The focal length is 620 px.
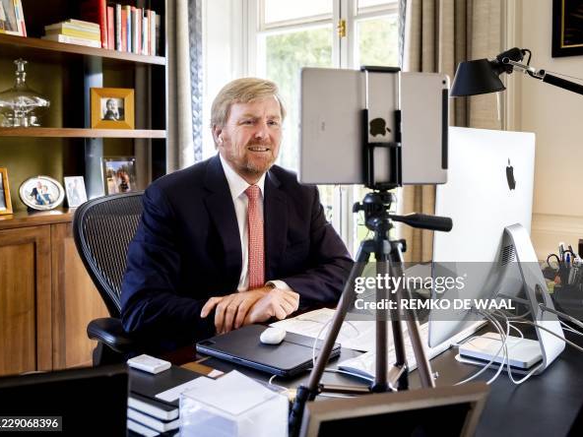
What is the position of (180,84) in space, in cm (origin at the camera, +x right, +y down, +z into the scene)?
(-63, -77, 356)

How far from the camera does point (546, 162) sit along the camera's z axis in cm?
270

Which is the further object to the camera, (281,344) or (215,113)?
(215,113)

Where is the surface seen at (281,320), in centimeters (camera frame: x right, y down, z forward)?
(-3, 26, 158)

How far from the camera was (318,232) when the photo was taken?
2.07 meters

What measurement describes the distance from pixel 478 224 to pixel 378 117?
1.21 feet

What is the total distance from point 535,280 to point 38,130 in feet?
7.58

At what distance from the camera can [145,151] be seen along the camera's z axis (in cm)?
351

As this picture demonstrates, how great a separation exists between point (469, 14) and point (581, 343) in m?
1.79

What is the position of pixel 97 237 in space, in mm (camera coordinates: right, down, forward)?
(-596, 59, 1915)

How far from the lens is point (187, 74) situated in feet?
11.7

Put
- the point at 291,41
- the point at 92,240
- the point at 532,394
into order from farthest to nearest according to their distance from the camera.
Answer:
the point at 291,41
the point at 92,240
the point at 532,394

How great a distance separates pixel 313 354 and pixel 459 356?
12.8 inches

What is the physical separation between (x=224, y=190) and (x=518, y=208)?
2.86 ft

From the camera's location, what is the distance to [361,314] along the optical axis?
166 centimetres

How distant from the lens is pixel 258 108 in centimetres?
193

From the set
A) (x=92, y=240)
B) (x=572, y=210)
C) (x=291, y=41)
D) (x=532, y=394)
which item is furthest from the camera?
(x=291, y=41)

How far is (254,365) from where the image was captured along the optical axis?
1.21 m

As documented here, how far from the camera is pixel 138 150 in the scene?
137 inches

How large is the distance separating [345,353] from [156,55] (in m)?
2.49

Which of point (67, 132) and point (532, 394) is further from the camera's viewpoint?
point (67, 132)

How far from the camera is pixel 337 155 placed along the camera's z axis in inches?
36.2

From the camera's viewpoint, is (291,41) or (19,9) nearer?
(19,9)
